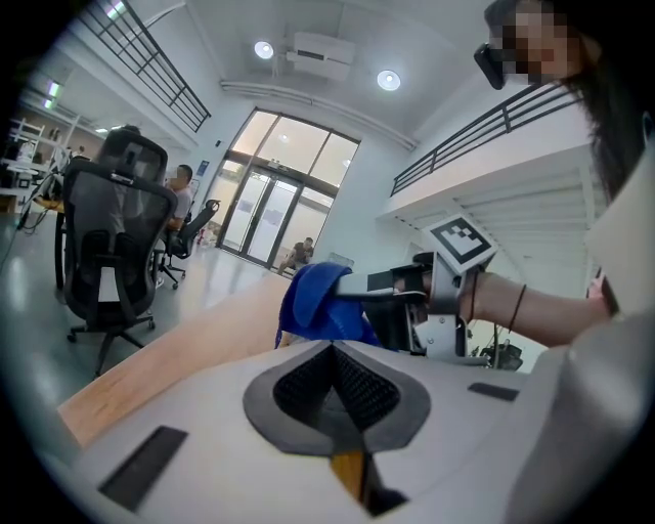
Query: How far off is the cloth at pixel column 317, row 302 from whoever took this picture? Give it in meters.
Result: 0.17 metres
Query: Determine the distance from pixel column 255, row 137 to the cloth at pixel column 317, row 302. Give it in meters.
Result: 5.75 metres
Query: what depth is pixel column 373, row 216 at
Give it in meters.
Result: 3.96 metres
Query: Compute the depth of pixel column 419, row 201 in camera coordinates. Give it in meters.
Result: 2.30 metres
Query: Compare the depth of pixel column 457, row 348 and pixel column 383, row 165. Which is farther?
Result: pixel column 383, row 165
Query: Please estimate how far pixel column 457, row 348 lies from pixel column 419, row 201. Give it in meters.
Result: 2.83 metres
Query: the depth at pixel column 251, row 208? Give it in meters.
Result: 3.88 metres
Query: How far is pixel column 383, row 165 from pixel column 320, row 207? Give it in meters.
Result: 2.19 metres
